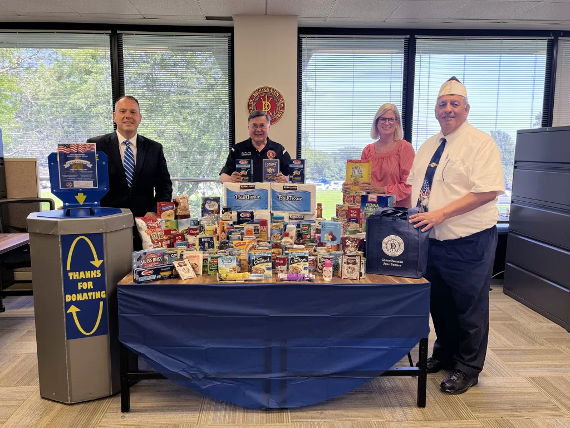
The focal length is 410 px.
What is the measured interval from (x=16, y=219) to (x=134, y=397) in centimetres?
253

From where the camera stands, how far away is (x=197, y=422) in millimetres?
2148

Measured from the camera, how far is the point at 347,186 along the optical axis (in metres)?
2.68

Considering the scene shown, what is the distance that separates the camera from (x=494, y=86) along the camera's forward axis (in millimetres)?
5164

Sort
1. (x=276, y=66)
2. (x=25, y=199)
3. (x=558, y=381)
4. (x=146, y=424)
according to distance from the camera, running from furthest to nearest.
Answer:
(x=276, y=66) → (x=25, y=199) → (x=558, y=381) → (x=146, y=424)

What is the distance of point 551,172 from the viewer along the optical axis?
3652 millimetres

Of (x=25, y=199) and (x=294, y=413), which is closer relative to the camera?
(x=294, y=413)

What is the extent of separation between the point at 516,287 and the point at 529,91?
2619 millimetres

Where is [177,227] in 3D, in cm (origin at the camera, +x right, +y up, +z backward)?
(-66, -8, -254)

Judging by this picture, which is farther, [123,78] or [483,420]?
[123,78]

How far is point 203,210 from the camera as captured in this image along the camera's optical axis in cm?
260

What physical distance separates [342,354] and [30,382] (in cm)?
192

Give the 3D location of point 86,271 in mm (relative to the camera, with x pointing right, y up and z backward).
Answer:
(-1051, -305, -2178)

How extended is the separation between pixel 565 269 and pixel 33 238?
13.0 ft

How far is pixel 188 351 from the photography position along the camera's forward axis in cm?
212

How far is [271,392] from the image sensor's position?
2.17m

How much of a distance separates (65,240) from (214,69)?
11.4 feet

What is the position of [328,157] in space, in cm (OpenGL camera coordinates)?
(55, 71, -522)

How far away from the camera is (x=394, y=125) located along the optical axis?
10.3 ft

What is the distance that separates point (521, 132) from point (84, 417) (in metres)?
4.31

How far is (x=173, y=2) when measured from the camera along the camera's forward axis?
4043 millimetres

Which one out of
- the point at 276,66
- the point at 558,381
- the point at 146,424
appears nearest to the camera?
the point at 146,424

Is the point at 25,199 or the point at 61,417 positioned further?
the point at 25,199
